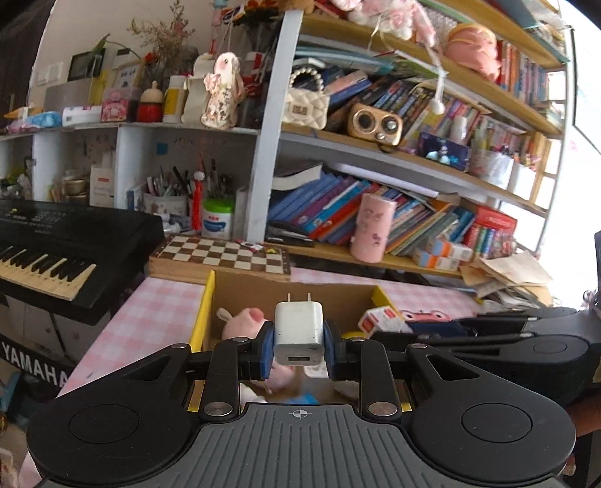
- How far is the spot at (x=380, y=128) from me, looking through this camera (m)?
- About 0.581 m.
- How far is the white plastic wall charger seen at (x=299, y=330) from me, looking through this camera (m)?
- About 0.123 m.
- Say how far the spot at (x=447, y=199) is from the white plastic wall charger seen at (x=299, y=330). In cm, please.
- About 83.9 cm.
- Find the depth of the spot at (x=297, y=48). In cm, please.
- About 49.1 cm.
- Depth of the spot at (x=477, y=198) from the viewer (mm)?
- About 911 mm.
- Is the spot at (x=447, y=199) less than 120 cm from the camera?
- Yes.
